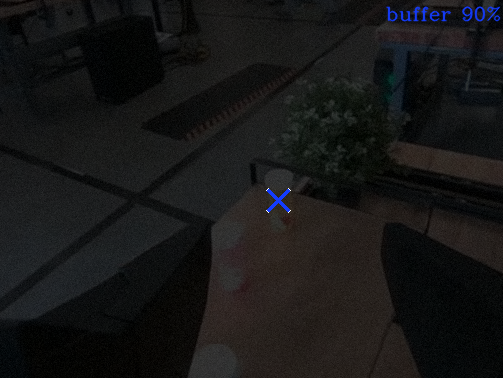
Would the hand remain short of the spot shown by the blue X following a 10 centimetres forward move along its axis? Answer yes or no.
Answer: Yes.
